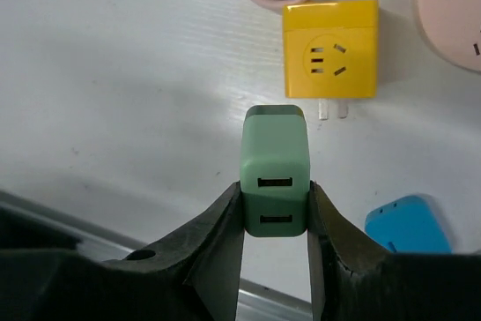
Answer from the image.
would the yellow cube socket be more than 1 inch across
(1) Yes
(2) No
(1)
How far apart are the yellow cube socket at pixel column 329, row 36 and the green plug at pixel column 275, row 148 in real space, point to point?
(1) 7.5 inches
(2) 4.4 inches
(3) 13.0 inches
(2)
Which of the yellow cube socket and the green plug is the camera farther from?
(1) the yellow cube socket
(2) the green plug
(1)
